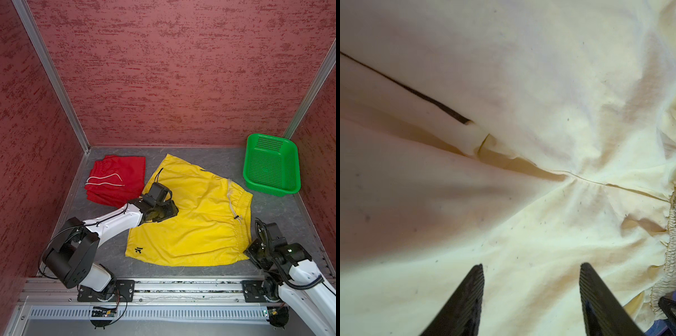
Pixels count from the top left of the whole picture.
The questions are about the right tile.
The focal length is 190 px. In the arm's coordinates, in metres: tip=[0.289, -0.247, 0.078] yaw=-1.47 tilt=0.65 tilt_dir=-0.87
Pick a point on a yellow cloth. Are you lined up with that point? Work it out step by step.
Yellow cloth: at (526, 116)
Going straight down, the gripper lands at: (491, 233)
Offset right in the picture ≈ 0.028 m
Offset up in the picture ≈ 0.080 m
Picture right, in the arm's axes = (cos(yaw), sin(yaw)) = (cos(-1.47), sin(-1.47)) = (0.101, -0.995)
Picture up, in the arm's axes = (-sin(yaw), cos(yaw)) = (0.995, 0.101)
Move = offset right · picture right + offset up · picture up = 0.028 · (0.101, -0.995) + 0.080 · (0.995, 0.101) = (0.082, -0.020) m
Target = tip + move = (0.289, -0.247) + (0.082, -0.020) = (0.371, -0.267) m
Distance to move = √(0.082² + (-0.020)²) = 0.084 m
Lined up (within 0.02 m)? 0.084 ≥ 0.02, so no
